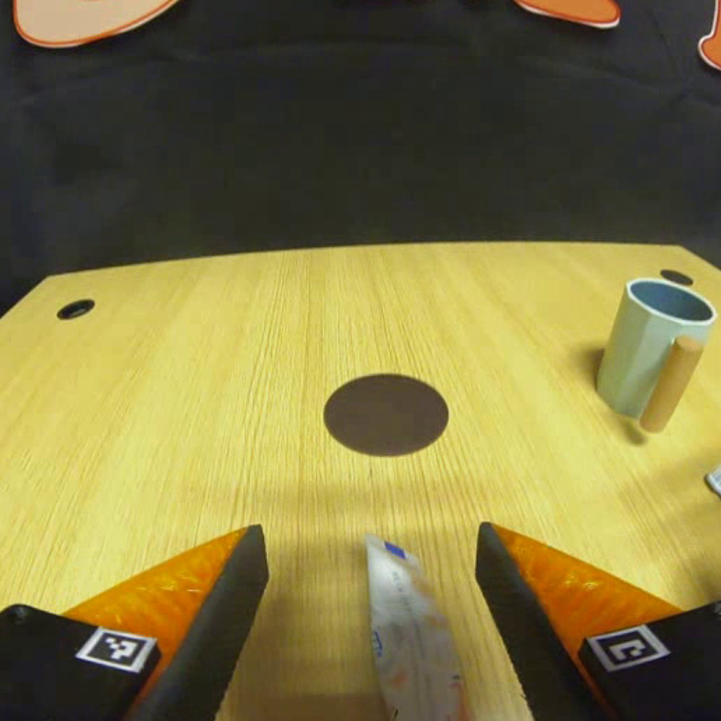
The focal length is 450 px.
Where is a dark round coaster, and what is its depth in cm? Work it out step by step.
Position in the image: (384, 407)
Opposite edges: (324, 414), (447, 414)
Size in the image = 447 - 324 = 123 px
Actual size ~ 9.1 cm
Distance from the camera = focal length * actual size / size in the image = 450 * 9.1 / 123 = 33.3 cm
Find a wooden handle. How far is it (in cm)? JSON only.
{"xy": [682, 358], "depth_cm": 23.2}
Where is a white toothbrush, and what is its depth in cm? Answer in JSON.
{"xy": [720, 479], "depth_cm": 23.5}
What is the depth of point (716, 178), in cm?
52.5
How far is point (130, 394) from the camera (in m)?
0.346
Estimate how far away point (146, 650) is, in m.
0.059
